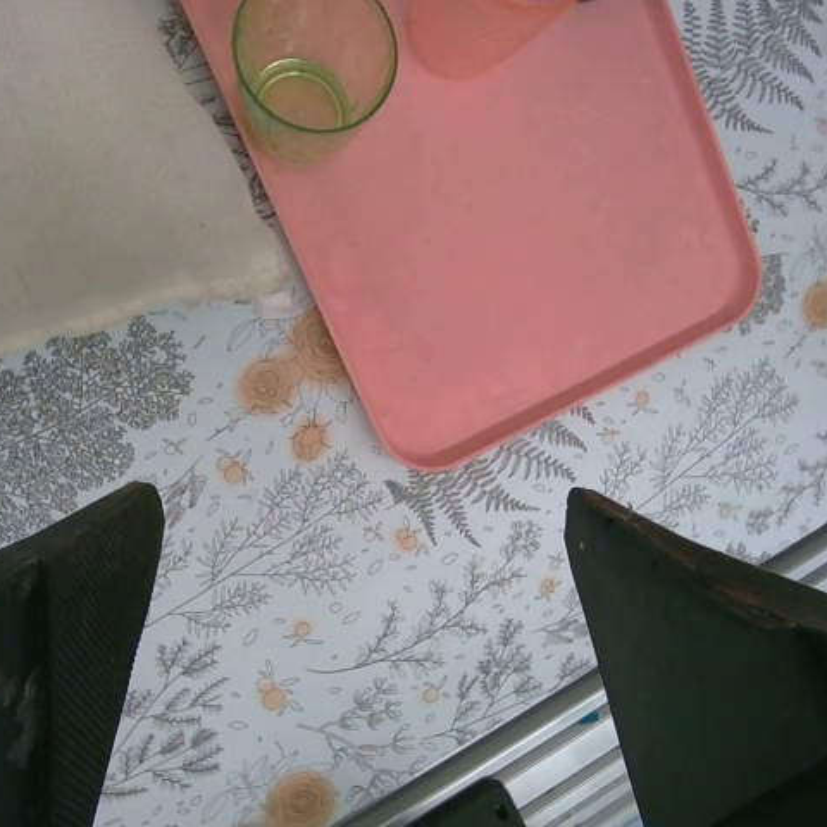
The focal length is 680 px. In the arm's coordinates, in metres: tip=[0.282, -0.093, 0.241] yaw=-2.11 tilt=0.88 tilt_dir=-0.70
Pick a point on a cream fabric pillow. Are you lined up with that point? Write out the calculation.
Cream fabric pillow: pixel (23, 181)
Spot straight below the gripper: (286, 444)
Offset right in the picture ~ -0.102 m
Offset up in the picture ~ 0.101 m
Picture right, in the arm's axes = (cos(yaw), sin(yaw)) = (cos(-2.11), sin(-2.11)) = (-0.513, -0.858)
Picture up, in the arm's axes = (-sin(yaw), cos(yaw)) = (0.858, -0.513)
Move = offset right * picture right + offset up * picture up = -0.102 * (-0.513, -0.858) + 0.101 * (0.858, -0.513) = (0.139, 0.036) m
New position = tip + move = (0.282, -0.093) + (0.139, 0.036) = (0.421, -0.057) m
Distance to move = sqrt(0.139**2 + 0.036**2) = 0.144 m
Lined up (within 0.02 m)? 0.144 >= 0.02, so no
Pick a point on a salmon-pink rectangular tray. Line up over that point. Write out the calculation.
Salmon-pink rectangular tray: pixel (528, 231)
Spot straight below the gripper: (286, 444)
Offset right in the picture ~ 0.142 m
Offset up in the picture ~ 0.125 m
Picture right, in the arm's axes = (cos(yaw), sin(yaw)) = (cos(-2.11), sin(-2.11)) = (-0.513, -0.858)
Picture up, in the arm's axes = (-sin(yaw), cos(yaw)) = (0.858, -0.513)
Move = offset right * picture right + offset up * picture up = 0.142 * (-0.513, -0.858) + 0.125 * (0.858, -0.513) = (0.034, -0.186) m
New position = tip + move = (0.282, -0.093) + (0.034, -0.186) = (0.316, -0.279) m
Distance to move = sqrt(0.034**2 + (-0.186)**2) = 0.189 m
Lined up already (within 0.02 m)? 0.189 >= 0.02, so no
